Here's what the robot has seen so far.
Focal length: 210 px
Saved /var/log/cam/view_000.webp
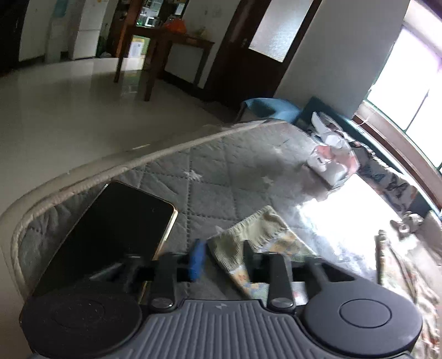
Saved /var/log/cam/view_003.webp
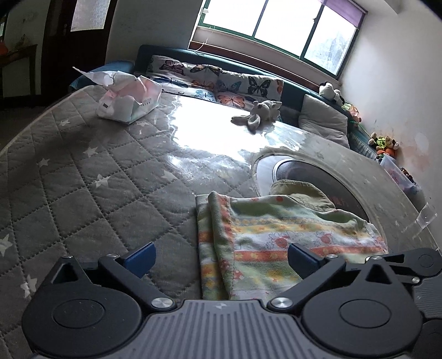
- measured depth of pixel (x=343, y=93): 227 centimetres
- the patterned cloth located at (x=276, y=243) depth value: 20 centimetres
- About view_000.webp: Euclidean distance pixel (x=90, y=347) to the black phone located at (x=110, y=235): 12 centimetres
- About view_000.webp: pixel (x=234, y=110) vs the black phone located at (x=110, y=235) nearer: the black phone located at (x=110, y=235)
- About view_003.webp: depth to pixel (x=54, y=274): 6 centimetres
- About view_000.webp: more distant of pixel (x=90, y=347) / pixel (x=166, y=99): pixel (x=166, y=99)
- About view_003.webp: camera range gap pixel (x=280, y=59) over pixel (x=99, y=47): 73 centimetres
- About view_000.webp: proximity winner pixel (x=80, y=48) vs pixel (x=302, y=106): pixel (x=302, y=106)
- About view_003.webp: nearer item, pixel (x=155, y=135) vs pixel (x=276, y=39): pixel (x=155, y=135)
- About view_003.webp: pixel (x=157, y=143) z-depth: 31 centimetres
